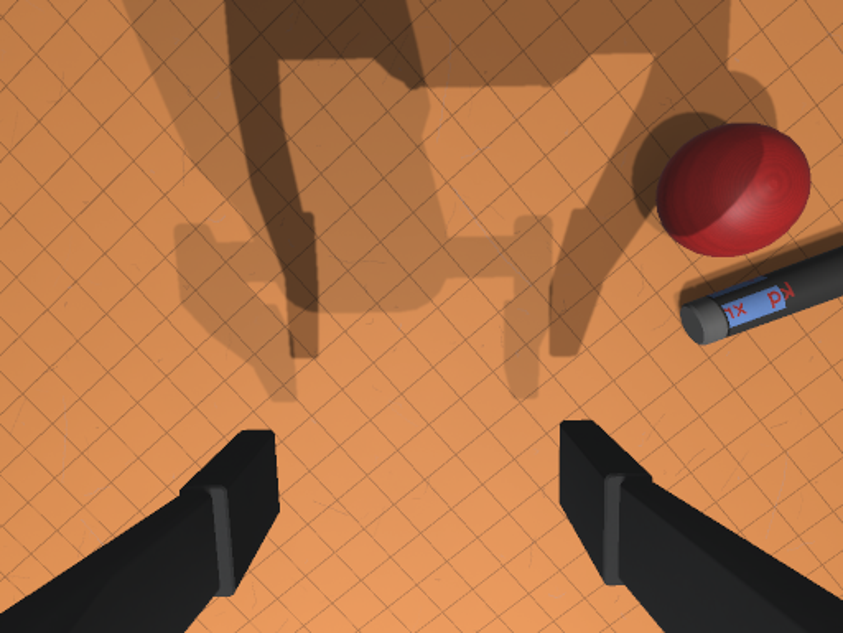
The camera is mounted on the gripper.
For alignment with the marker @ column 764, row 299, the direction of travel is right.
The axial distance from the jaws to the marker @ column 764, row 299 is 33 mm.
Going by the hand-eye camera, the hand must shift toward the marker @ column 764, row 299 up.
